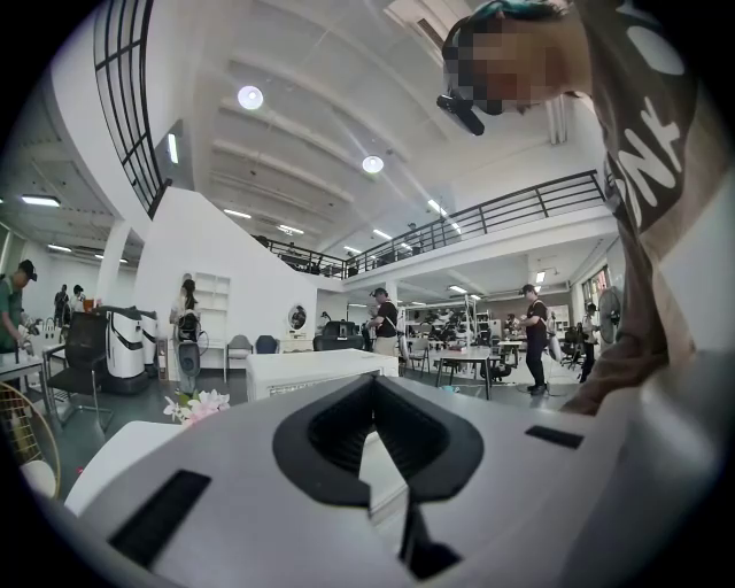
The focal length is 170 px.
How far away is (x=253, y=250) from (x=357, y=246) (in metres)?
3.78

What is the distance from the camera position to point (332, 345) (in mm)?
1551

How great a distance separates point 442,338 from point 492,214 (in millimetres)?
2849

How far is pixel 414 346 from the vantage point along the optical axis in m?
3.56

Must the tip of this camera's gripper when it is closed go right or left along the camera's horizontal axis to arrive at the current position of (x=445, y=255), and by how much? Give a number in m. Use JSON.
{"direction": "right", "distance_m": 1.582}

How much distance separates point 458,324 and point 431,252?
5.388ft

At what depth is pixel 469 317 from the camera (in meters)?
2.99

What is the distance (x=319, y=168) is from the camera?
4.00m

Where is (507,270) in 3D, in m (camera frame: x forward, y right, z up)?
(3.470, 3.271, 0.537)

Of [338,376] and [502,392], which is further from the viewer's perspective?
[502,392]

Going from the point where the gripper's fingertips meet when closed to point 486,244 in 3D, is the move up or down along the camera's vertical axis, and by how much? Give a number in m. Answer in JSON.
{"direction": "up", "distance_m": 0.979}

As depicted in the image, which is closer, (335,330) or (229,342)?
(335,330)

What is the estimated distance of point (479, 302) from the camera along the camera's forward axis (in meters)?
5.50

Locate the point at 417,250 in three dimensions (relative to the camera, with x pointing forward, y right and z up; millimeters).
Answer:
(4176, 1204, 1053)

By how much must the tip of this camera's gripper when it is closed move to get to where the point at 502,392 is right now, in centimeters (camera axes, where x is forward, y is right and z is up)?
(196.5, 205.3, -148.6)

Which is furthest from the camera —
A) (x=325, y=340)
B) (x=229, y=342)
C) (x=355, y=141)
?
(x=355, y=141)

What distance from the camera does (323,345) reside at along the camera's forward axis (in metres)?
1.52

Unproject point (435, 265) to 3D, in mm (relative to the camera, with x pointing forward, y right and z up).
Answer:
(3599, 1445, 591)

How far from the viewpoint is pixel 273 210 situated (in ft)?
17.05

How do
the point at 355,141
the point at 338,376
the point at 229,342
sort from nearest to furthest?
the point at 338,376 < the point at 229,342 < the point at 355,141

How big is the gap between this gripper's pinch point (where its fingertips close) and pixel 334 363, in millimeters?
409

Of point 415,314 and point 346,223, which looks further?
point 346,223

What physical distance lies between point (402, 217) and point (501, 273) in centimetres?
329.9

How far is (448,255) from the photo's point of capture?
11.149 feet

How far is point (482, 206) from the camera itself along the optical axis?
312.8cm

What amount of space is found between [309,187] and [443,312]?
5.01 meters

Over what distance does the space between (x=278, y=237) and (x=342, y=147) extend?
3855mm
